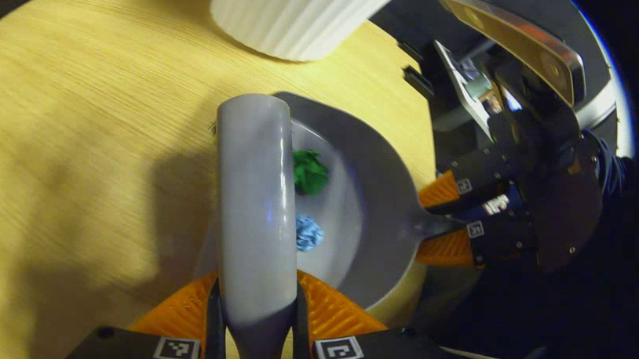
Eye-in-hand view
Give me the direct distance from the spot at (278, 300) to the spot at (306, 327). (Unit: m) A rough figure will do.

approx. 0.02 m

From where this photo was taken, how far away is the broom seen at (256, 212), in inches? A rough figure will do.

approx. 4 in

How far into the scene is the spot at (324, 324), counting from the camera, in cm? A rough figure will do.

approx. 9 cm

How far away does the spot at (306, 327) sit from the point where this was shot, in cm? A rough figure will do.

approx. 8 cm

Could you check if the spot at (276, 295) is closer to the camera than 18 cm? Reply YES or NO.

YES

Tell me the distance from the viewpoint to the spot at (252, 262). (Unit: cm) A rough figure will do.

approx. 9 cm

